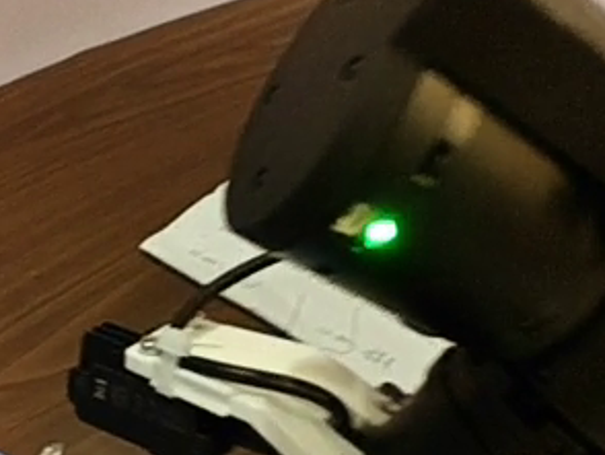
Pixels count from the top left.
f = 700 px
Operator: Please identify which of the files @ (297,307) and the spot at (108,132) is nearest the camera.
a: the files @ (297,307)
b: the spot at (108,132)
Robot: a
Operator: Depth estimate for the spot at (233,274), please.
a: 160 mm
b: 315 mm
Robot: b
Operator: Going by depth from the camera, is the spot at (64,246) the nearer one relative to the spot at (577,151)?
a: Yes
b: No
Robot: b
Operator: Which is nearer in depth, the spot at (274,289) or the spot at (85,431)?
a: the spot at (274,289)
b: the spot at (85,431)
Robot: b
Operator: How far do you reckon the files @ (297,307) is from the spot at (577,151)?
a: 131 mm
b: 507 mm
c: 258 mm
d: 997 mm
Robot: c
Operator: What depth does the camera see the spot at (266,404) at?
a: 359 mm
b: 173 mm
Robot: b
